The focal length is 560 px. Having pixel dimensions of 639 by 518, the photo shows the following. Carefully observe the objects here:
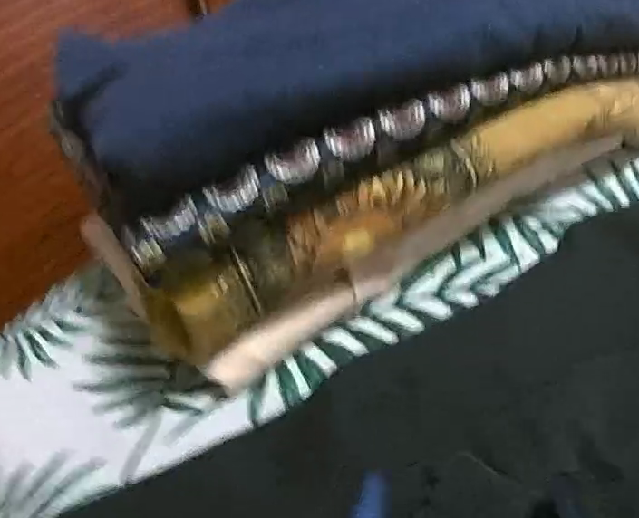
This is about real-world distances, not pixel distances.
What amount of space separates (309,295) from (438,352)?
4.9 centimetres

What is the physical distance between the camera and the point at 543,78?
20.0 centimetres

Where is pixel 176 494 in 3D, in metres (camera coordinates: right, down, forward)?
(-0.045, 0.066, 0.151)

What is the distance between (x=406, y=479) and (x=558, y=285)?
0.083 metres

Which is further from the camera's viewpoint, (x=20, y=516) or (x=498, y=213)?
(x=498, y=213)

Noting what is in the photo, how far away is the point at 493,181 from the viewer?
0.636ft

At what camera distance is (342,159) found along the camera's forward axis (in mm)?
168

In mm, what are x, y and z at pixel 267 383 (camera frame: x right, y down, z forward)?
(-18, 41, 185)

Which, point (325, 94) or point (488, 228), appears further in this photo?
point (488, 228)

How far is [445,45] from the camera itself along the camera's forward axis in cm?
17.2

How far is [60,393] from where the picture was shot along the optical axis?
0.209 meters

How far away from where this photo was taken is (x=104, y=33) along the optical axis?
0.678 m

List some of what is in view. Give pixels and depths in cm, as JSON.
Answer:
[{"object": "folded-in sleeve", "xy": [479, 508], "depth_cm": 11.9}]

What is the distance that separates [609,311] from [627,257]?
0.090 ft

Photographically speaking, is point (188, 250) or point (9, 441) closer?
point (188, 250)

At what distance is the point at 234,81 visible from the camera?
0.508 feet

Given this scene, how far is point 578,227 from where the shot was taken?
0.616ft

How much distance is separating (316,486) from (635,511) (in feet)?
0.268
